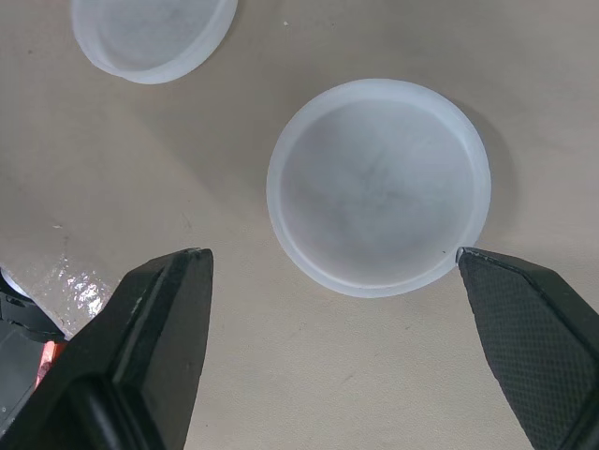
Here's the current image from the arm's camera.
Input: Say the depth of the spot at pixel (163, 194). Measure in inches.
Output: 6.0 in.
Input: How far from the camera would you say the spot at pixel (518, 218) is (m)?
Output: 0.116 m.
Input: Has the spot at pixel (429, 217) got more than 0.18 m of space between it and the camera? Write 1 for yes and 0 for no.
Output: 0
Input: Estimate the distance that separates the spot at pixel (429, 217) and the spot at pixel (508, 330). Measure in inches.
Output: 1.8 in.
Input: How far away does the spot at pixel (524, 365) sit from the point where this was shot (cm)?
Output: 7.3 cm.
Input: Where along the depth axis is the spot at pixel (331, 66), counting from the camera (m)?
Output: 0.133 m.
